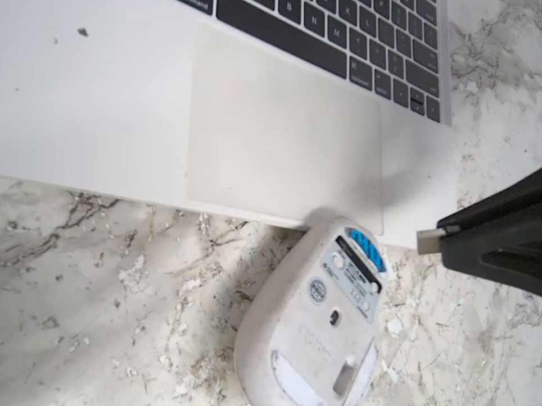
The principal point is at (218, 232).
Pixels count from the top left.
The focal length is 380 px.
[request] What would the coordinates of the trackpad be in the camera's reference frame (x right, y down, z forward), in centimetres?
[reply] (3.4, -5.8, 21.1)
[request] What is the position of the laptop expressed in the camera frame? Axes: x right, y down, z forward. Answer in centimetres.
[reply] (-0.7, -9.2, 19.1)
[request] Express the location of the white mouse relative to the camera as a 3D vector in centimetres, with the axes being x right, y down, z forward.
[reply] (3.7, 3.6, 16.7)
